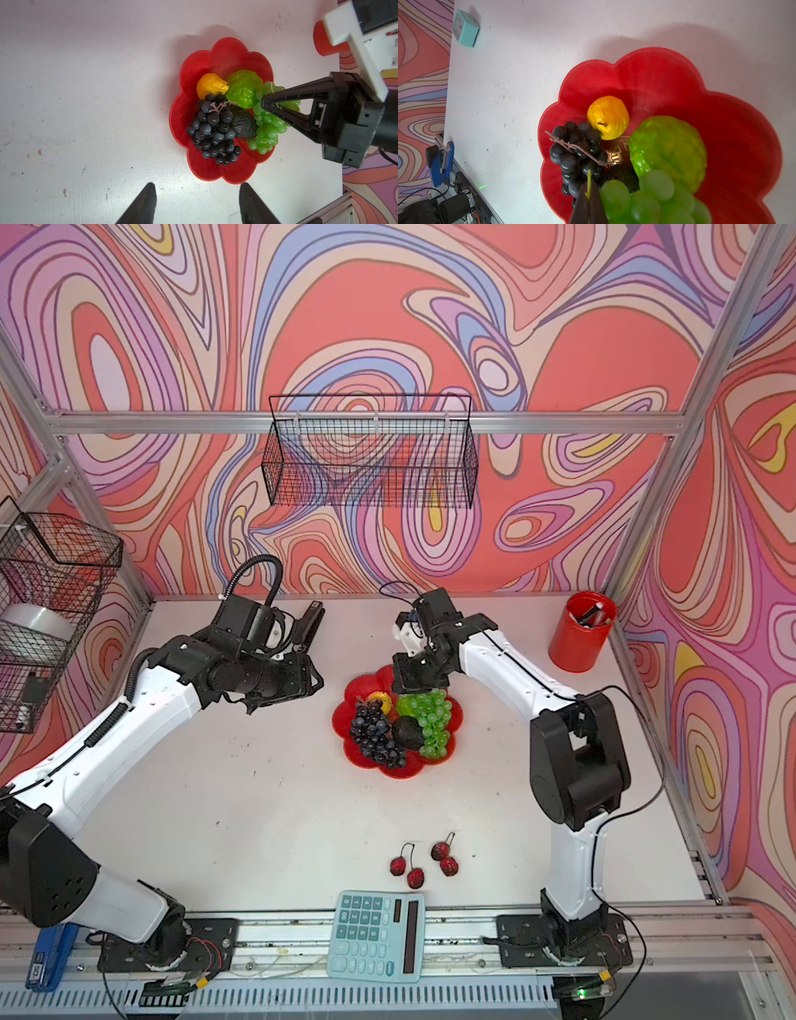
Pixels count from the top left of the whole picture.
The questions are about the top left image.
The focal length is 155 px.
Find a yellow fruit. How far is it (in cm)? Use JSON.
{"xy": [210, 85], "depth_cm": 26.8}
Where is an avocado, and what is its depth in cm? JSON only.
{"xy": [242, 124], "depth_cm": 29.1}
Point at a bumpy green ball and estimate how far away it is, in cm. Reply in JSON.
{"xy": [244, 89], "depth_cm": 28.3}
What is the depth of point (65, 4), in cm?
22.5
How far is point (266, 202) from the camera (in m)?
0.396
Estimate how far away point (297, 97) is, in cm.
18.9
